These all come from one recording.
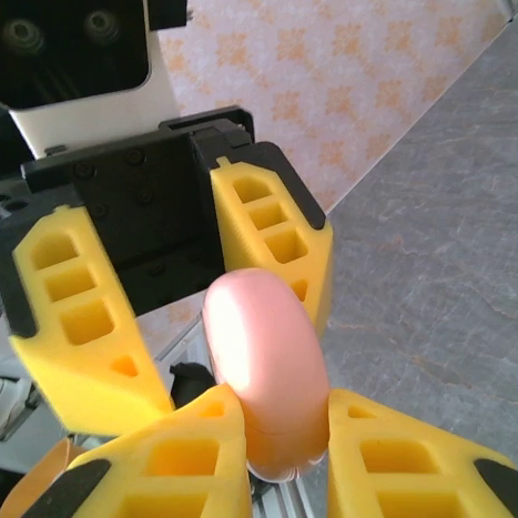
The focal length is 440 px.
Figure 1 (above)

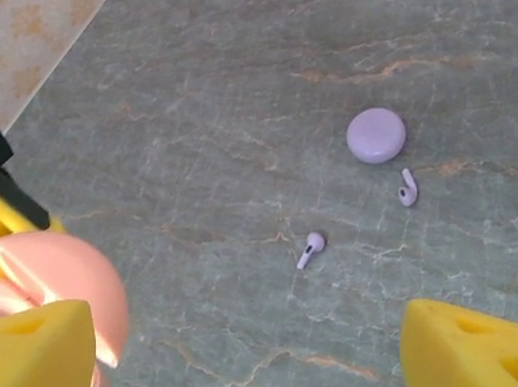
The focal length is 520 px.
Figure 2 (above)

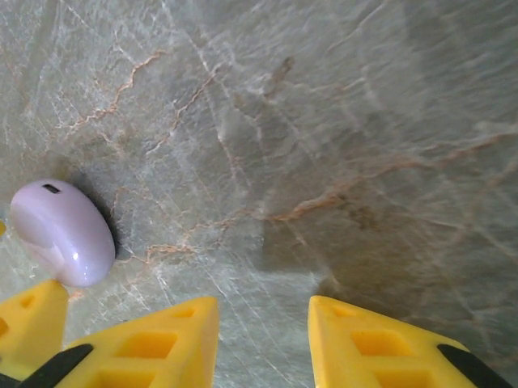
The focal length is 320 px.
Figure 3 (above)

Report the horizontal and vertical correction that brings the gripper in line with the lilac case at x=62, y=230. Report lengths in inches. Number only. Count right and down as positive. (-3.0, -0.3)
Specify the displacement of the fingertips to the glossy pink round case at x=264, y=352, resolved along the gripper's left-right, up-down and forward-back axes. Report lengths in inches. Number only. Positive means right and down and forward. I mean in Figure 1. (-0.2, -0.7, -0.1)
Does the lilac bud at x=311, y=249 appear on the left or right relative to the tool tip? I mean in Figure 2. right
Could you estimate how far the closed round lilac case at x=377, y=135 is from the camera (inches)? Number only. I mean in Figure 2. 17.2
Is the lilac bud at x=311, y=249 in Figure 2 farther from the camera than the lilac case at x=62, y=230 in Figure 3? yes
